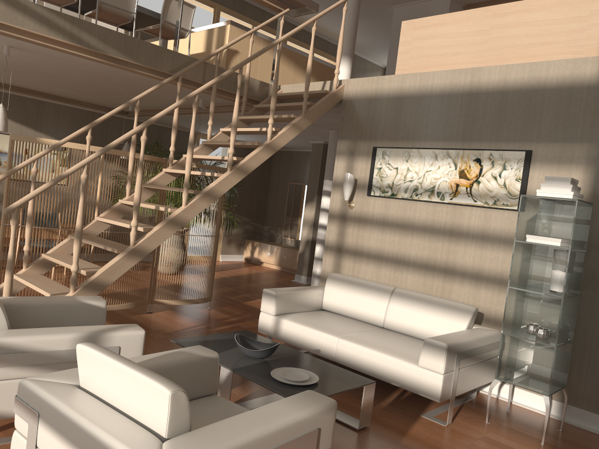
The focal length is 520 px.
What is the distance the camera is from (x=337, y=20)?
10508 millimetres

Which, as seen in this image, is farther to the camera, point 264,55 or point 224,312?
point 264,55

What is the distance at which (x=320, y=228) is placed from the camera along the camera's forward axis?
7.25 metres

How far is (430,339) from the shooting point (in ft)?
11.2

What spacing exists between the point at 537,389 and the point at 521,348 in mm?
425

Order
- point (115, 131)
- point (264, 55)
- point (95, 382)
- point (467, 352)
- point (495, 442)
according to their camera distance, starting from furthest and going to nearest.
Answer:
point (115, 131), point (264, 55), point (467, 352), point (495, 442), point (95, 382)

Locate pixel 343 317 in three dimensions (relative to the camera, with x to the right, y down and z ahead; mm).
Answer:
(392, 823, 4606)

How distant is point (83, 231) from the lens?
15.0ft

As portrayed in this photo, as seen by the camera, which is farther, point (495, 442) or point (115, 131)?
point (115, 131)

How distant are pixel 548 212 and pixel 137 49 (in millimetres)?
3840

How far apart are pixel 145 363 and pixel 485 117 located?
3.43 metres

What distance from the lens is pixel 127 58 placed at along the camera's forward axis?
4816 mm

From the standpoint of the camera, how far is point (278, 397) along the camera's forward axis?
357 centimetres

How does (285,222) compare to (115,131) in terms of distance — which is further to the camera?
(285,222)

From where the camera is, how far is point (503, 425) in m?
3.59

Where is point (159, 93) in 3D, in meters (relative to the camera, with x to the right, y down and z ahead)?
(-1.71, -1.61, 6.38)

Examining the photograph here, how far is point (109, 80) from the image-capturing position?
594 centimetres

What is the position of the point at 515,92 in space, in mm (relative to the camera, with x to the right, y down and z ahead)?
(1755, -1074, 4224)

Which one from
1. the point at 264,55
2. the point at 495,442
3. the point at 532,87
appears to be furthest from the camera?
the point at 264,55

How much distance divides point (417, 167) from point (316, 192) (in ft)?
13.0

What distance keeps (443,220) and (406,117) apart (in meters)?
1.06

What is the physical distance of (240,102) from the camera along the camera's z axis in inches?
231

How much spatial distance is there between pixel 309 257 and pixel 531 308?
16.9 ft
